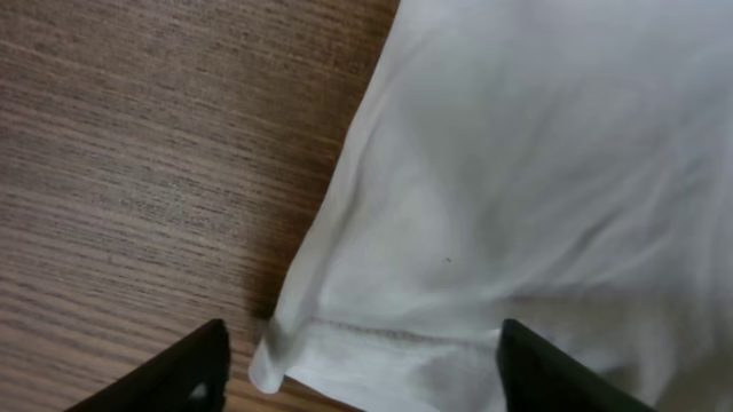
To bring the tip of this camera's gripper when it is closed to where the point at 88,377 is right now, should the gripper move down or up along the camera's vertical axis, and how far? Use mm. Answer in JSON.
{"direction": "down", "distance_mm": 22}

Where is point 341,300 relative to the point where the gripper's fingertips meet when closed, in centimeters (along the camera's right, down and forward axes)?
(-0.6, -0.9, 0.4)

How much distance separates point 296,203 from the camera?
9.2cm

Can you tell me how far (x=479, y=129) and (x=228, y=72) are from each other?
0.186 ft

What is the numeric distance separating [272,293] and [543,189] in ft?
0.25

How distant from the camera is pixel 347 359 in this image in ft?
0.36

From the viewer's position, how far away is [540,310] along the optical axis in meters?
0.10

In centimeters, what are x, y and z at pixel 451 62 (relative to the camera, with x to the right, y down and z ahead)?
(1.8, -3.0, 7.8)

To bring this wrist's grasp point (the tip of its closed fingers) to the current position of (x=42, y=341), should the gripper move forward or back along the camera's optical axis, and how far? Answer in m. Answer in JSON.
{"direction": "forward", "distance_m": 0.019}

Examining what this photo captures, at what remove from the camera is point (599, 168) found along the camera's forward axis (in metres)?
0.09

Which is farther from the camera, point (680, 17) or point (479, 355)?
point (479, 355)

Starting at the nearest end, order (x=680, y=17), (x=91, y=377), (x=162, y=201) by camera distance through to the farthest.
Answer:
(x=680, y=17) < (x=162, y=201) < (x=91, y=377)

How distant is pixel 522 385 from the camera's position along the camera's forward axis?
0.269 ft

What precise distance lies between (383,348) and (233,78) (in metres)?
0.08

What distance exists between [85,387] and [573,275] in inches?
6.10

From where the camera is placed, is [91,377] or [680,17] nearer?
[680,17]

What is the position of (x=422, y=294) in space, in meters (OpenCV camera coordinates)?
(0.014, 0.023, 0.097)

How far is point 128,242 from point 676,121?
136 mm

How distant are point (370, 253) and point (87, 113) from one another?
74 mm

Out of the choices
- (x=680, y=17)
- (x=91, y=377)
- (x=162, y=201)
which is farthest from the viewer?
(x=91, y=377)

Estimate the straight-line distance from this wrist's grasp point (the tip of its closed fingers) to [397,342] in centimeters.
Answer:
1.6

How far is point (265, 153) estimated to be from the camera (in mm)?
88

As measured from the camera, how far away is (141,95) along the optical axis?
83 mm

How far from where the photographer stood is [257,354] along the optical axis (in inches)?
4.37

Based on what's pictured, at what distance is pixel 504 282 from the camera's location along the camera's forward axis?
3.82 inches

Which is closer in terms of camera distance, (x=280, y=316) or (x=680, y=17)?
(x=680, y=17)

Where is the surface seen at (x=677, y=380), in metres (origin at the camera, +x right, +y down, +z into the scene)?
(0.091, 0.051, 0.108)
